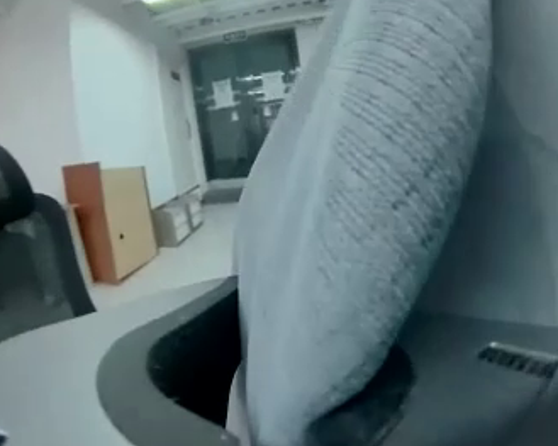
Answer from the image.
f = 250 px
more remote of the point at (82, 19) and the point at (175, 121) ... point at (175, 121)
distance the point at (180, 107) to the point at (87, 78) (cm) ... 192
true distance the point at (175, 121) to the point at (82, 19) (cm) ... 191
